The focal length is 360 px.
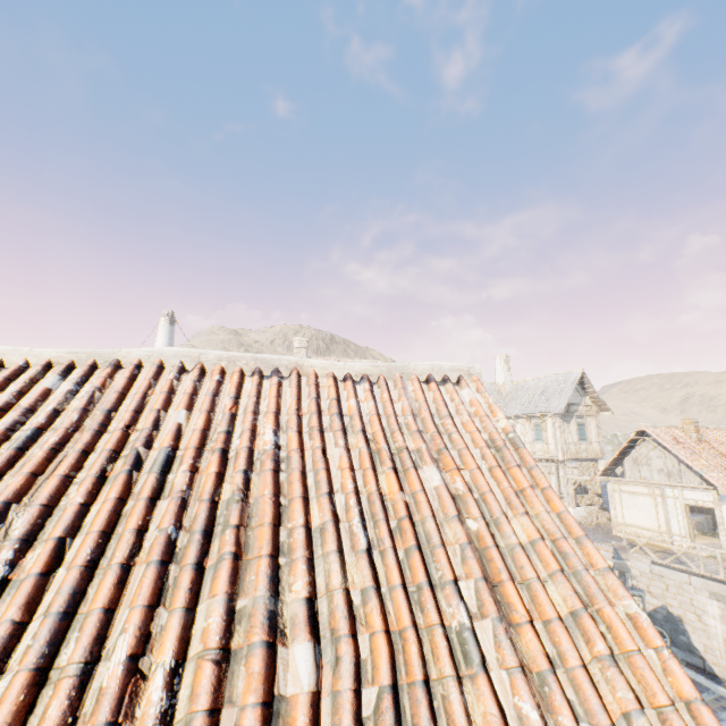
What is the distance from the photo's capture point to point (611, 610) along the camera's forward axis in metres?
2.14

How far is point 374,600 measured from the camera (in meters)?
2.00

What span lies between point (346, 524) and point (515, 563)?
44.6 inches

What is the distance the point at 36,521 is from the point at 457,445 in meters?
2.96

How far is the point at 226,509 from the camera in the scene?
2.38m

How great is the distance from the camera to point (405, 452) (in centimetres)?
300

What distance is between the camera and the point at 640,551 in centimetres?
1733

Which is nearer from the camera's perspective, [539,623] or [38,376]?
[539,623]

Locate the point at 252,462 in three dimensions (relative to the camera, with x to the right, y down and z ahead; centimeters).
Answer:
(-83, 75, 274)

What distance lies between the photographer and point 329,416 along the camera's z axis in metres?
3.29

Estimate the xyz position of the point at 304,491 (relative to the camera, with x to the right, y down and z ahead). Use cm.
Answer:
(-41, 91, 257)

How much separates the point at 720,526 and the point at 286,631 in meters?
22.6

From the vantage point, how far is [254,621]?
6.06ft

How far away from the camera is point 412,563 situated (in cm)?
224

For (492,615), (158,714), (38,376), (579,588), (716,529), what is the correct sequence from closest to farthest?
(158,714) → (492,615) → (579,588) → (38,376) → (716,529)

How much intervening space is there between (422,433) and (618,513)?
2337 centimetres

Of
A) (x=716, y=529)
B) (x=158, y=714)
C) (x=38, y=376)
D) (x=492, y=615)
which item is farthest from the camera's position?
(x=716, y=529)

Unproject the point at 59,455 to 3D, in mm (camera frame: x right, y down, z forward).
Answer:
(-2137, 651, 2557)

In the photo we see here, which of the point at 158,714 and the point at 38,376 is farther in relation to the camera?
the point at 38,376

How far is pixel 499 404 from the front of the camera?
1140 inches

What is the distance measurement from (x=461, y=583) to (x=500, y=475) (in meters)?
0.99

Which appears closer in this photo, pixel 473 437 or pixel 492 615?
pixel 492 615

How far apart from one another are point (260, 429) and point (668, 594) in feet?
66.0
